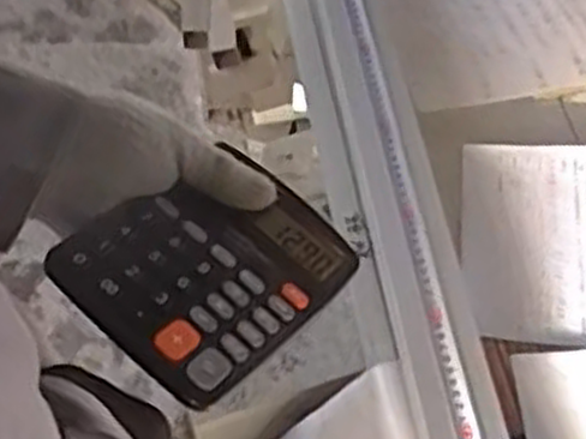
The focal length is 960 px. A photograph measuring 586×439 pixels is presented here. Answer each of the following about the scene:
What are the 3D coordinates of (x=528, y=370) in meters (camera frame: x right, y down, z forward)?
(0.192, 0.122, 0.776)

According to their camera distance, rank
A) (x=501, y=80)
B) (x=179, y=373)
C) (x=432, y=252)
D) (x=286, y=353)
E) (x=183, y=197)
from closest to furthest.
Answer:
1. (x=179, y=373)
2. (x=183, y=197)
3. (x=432, y=252)
4. (x=286, y=353)
5. (x=501, y=80)

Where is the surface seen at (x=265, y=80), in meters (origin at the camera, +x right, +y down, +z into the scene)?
(-0.045, -0.232, 1.597)

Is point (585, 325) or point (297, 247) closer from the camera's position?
point (297, 247)

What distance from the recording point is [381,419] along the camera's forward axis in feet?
2.570

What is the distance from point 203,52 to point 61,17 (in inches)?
15.33

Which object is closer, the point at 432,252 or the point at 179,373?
the point at 179,373

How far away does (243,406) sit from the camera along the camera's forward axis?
869mm

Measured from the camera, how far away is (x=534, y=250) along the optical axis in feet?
2.774

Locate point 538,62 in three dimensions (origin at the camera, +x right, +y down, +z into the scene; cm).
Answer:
(25.2, -16.1, 97.4)

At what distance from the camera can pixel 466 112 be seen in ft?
3.058

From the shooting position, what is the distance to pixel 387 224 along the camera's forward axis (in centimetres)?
83.2

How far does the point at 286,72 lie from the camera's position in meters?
1.532

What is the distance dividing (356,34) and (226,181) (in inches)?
16.71

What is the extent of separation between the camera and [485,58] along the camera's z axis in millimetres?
995

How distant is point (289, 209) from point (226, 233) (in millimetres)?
42

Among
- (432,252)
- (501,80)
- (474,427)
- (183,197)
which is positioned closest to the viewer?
(183,197)

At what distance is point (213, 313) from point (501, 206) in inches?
17.57

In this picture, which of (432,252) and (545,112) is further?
(545,112)

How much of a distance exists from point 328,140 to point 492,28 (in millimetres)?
215

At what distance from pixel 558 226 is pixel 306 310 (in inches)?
16.15

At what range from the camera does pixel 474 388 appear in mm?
729

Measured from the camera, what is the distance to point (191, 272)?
1.686ft
